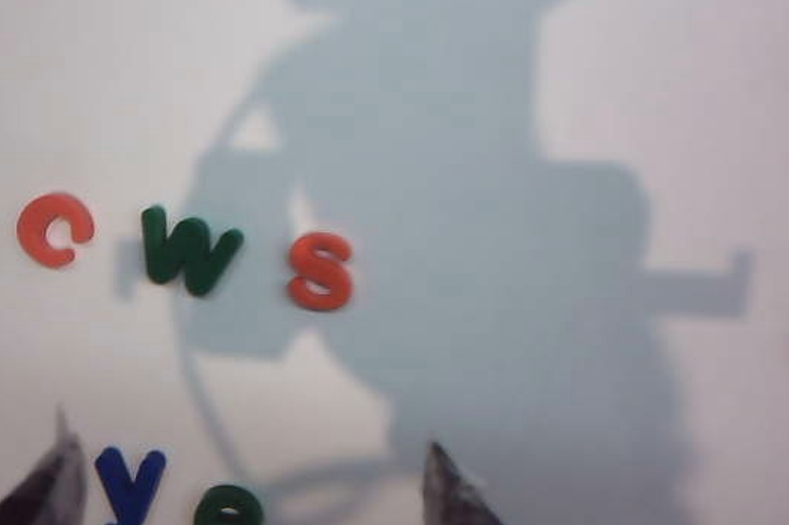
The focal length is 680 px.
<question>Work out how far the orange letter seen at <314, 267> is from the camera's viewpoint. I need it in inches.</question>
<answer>8.3in</answer>
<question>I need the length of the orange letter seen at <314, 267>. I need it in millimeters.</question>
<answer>24mm</answer>
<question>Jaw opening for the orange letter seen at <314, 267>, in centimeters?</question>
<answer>1.5cm</answer>
